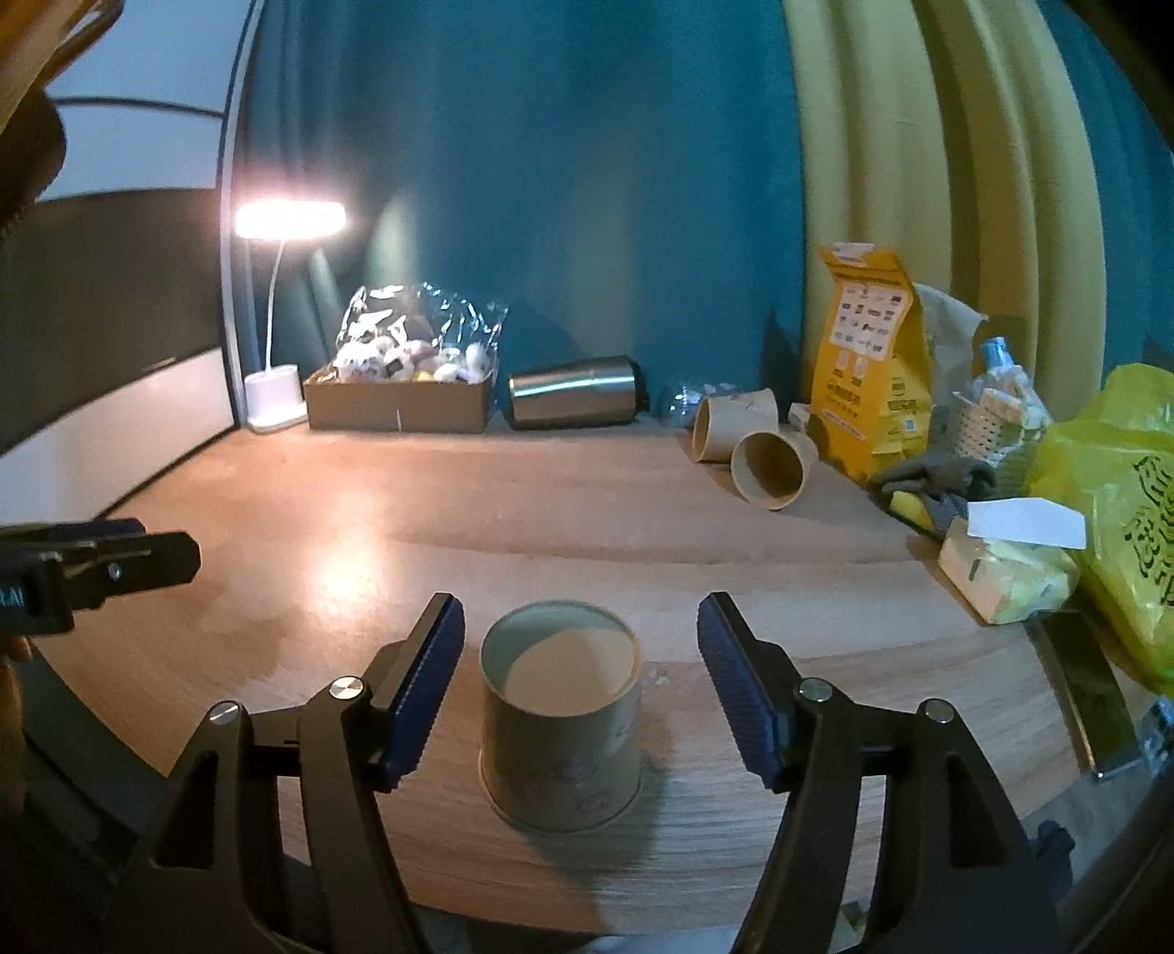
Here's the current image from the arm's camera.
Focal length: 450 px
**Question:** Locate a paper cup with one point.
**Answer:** (562, 709)

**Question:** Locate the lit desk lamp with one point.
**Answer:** (290, 221)

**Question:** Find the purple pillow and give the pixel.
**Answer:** I can't find the purple pillow in this picture.

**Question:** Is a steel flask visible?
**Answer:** yep

